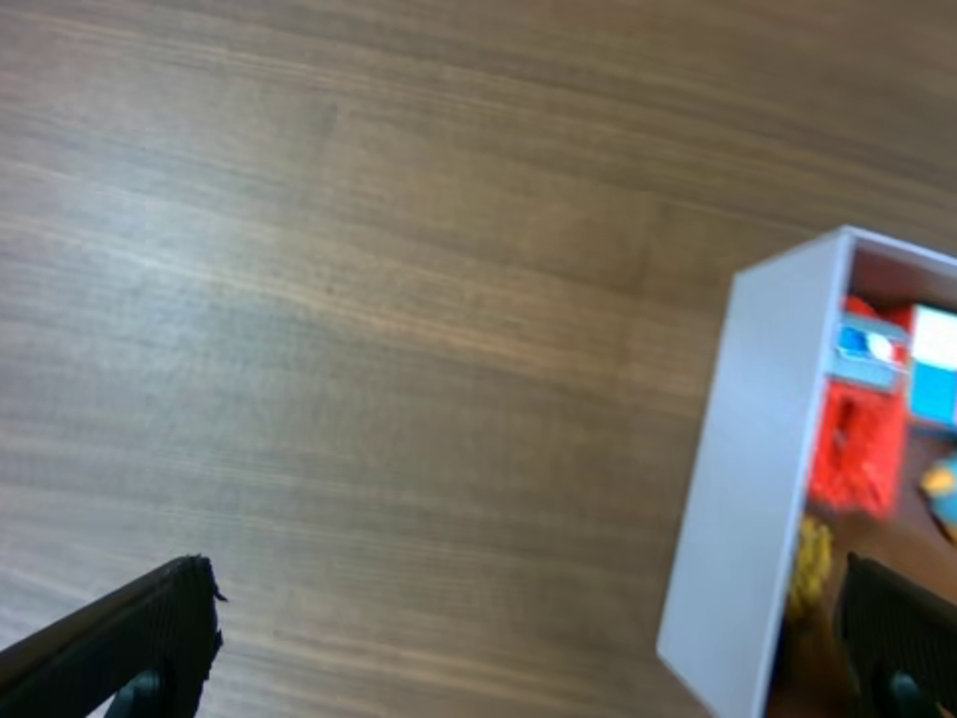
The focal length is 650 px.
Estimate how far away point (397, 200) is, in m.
0.305
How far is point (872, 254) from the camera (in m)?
0.251
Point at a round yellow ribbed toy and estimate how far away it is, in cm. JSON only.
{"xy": [814, 559], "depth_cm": 29.3}
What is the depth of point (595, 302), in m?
0.316
